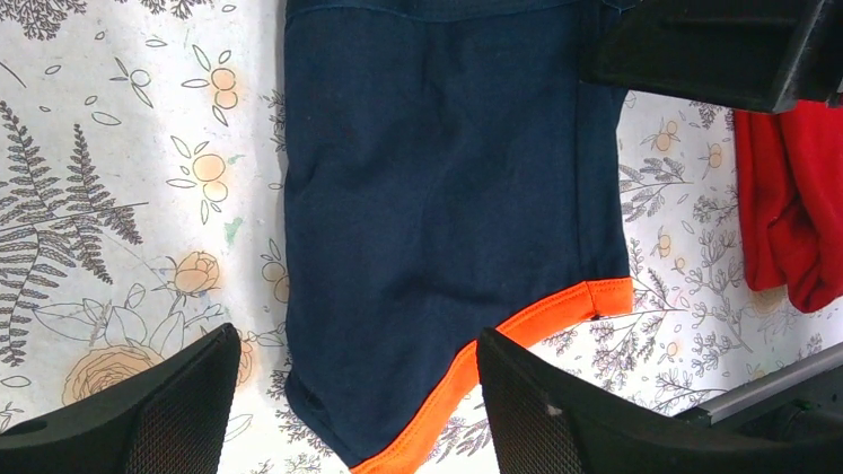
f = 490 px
(1) In the camera's view, which way, right or left, should the orange waistband @ x=602, y=298 be pushed to move it toward the gripper?
Solution: left
(2) Is the orange waistband @ x=602, y=298's pixel x-coordinate greater than half the image width?
Solution: yes
